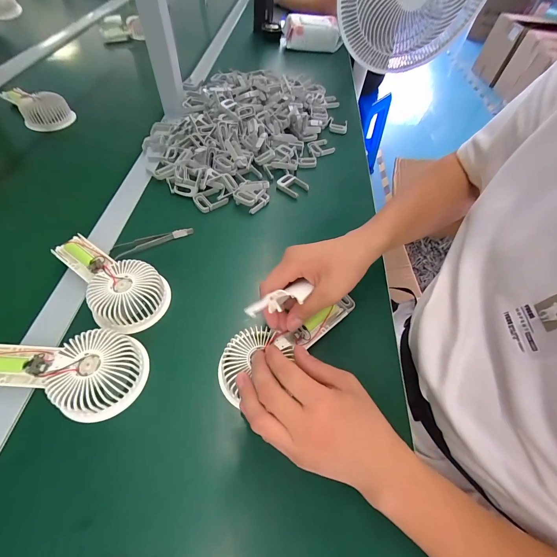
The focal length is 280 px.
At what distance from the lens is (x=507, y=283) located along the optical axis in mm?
258

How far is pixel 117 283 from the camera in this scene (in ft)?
1.06

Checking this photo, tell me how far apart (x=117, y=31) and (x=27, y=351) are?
3.434 feet

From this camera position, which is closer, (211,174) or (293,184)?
(211,174)

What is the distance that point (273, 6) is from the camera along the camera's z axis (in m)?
1.33

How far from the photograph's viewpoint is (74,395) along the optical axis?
0.843 ft

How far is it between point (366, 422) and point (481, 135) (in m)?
0.34

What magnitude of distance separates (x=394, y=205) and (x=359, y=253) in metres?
0.09

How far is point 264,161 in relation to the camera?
52.4 centimetres

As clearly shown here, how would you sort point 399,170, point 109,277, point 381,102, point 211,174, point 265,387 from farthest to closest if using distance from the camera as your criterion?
point 381,102, point 399,170, point 211,174, point 109,277, point 265,387

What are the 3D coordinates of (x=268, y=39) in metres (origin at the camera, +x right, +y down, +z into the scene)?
(-0.035, -0.857, 1.003)

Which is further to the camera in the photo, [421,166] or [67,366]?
[421,166]

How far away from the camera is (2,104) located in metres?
0.61

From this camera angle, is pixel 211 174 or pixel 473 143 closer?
pixel 473 143

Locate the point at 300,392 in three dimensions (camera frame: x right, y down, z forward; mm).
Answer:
(18, 95, 231)

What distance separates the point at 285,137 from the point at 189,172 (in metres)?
0.20

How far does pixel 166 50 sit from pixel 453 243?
2.512 ft

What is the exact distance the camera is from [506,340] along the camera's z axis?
0.821 ft

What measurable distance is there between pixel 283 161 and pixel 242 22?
1.20m

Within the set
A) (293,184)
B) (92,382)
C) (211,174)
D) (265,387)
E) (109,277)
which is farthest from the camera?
(293,184)

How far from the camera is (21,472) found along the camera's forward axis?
0.24 m

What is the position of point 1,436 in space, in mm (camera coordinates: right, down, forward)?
(-252, 143, 254)

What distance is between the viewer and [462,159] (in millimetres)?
355
